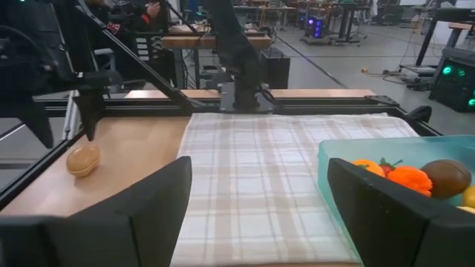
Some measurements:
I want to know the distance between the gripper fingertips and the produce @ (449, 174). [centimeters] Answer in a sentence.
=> The distance separating the produce @ (449, 174) from the fingertips is 34.9 cm.
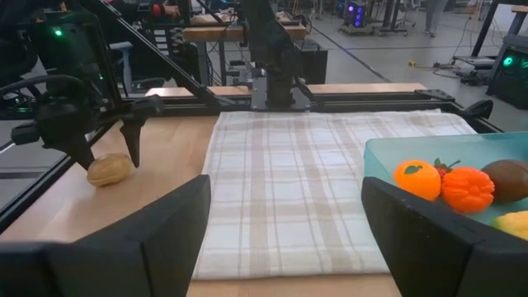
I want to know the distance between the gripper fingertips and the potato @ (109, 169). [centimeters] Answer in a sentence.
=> The distance separating the potato @ (109, 169) from the fingertips is 35.6 cm.
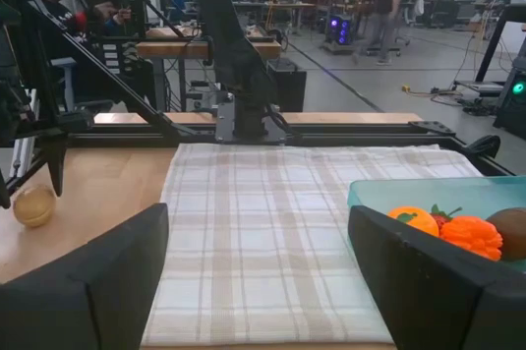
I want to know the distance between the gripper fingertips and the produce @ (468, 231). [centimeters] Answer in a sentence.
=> The distance separating the produce @ (468, 231) from the fingertips is 30.3 cm.
